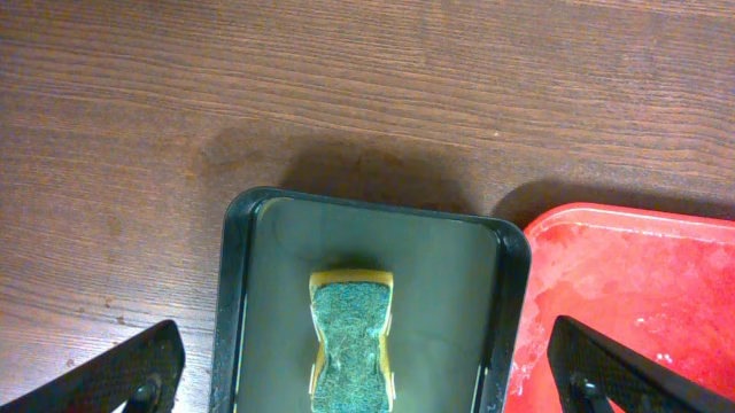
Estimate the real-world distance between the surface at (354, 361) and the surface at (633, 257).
8.3 inches.
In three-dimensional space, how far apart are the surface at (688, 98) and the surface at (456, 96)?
6.3 inches.
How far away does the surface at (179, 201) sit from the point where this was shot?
10.6 inches.
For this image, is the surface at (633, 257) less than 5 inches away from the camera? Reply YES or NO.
NO.
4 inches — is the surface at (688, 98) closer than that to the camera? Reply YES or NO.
NO.
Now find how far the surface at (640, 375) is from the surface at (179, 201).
11.0 inches.
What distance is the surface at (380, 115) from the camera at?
10.3 inches.
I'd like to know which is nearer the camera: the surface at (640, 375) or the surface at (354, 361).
The surface at (640, 375).
